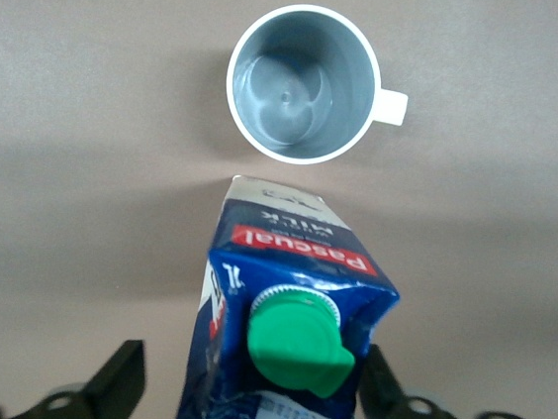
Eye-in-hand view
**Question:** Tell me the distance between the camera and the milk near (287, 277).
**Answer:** Approx. 12.2 cm.

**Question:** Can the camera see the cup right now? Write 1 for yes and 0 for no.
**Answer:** 1

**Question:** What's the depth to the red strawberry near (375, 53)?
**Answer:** Red strawberry not found.

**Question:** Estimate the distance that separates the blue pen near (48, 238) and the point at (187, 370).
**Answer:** Not in frame.

